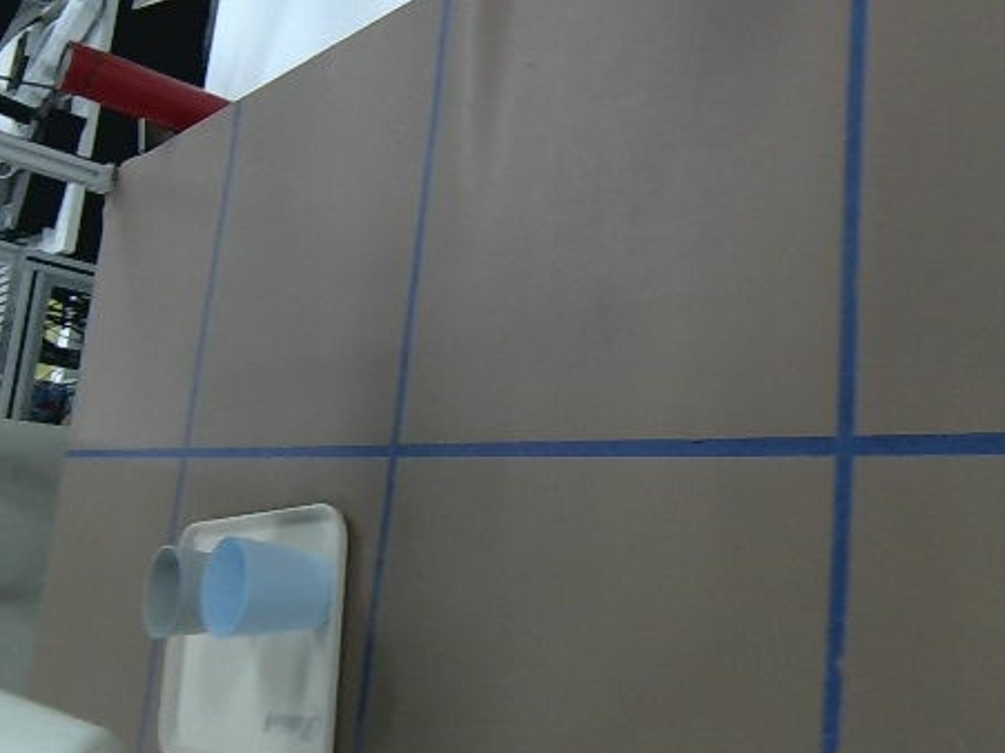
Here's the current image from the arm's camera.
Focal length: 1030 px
I need the length of the pale blue cup at x=264, y=589. Measure in centimetres. Tell me briefly.
I'd put the pale blue cup at x=264, y=589 at 10.1 cm.
Quick one: depth of the pale blue cup at x=264, y=589 in centimetres? Tell me briefly.
About 76.7 cm from the camera.
Not the length, the width: how wide is the pale blue cup at x=264, y=589 in centimetres? Tell me briefly.
About 6.5 cm across.
